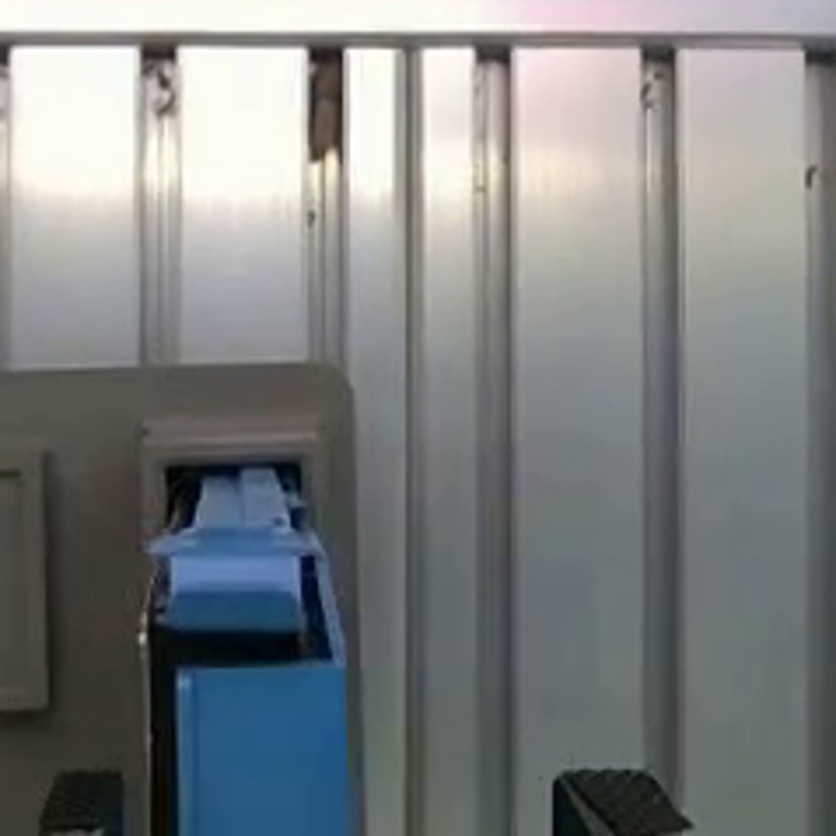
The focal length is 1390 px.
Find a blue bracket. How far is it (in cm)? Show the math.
Position in the image: (250, 610)
Edges: (177, 684), (344, 669)
Size in the image = √((344 − 177)² + (684 − 669)²) = 168 px
Physical size ≈ 2.1 cm
Depth = focal length × physical size / size in the image = 1390 × 2.1 / 168 = 17.4 cm
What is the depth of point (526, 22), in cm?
33.4
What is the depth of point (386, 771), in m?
0.328
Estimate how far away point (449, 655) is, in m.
0.330
